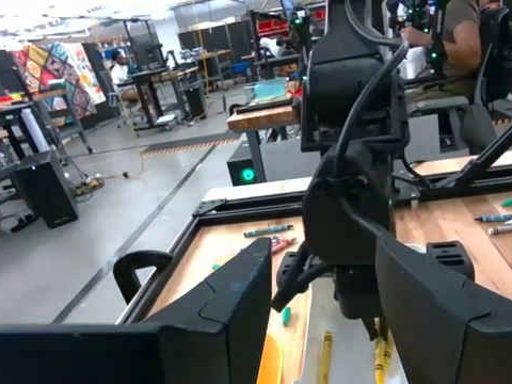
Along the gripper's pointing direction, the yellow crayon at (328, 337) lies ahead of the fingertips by 0.218 m.
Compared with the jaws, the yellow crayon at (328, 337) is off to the right.
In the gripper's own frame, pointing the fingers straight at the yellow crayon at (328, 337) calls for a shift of 0.026 m to the right and 0.232 m down.
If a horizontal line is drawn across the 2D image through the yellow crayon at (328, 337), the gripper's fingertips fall above it.
